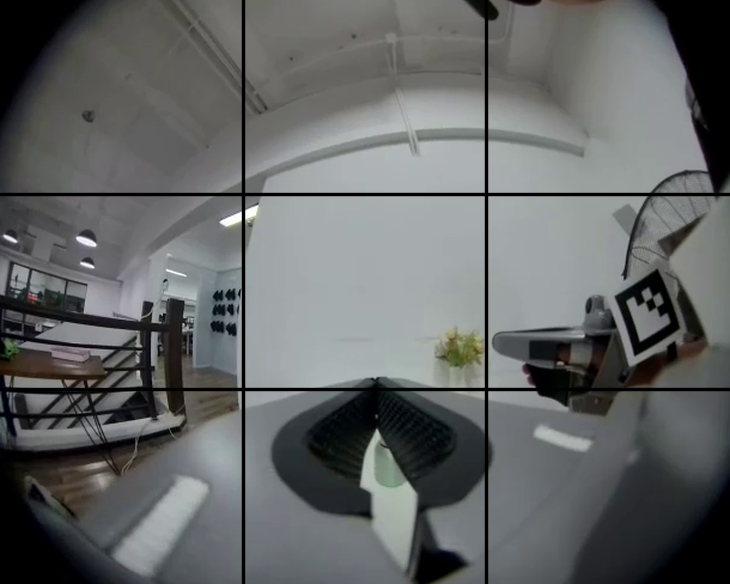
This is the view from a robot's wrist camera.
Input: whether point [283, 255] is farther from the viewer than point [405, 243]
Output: Yep
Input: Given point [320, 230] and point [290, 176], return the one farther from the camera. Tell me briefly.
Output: Of point [320, 230] and point [290, 176], the camera is farther from point [290, 176].
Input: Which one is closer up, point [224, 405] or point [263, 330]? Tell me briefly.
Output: Comparing point [224, 405] with point [263, 330], the nearer to the camera is point [263, 330].
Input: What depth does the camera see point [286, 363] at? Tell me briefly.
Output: The z-distance from the camera to point [286, 363] is 0.794 m.
